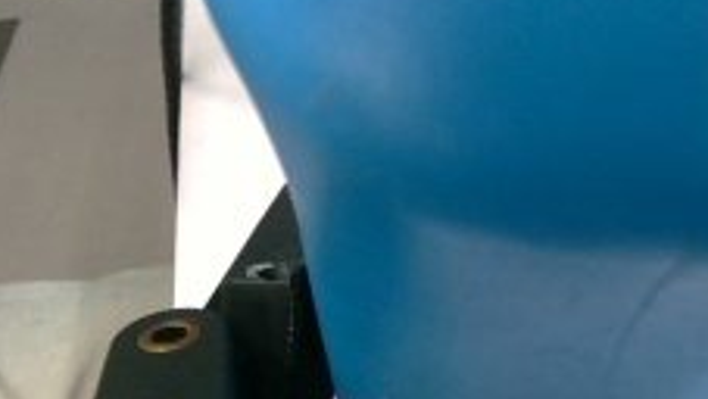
(1) So how far away from us is the bottle at (x=628, y=85) in this picture?
Solution: 3.7 centimeters
(2) So which is further, the point at (x=14, y=216) or the point at (x=35, y=1)?
Solution: the point at (x=35, y=1)
(3) Which is further off, the point at (x=120, y=266) or the point at (x=188, y=331)?
Solution: the point at (x=120, y=266)
(4) does the point at (x=198, y=138) sit further than 70 centimeters away from the lens
Return a boolean.
Solution: false
(5) Depth of the point at (x=63, y=26) from the viewer?
Solution: 156.7 centimeters
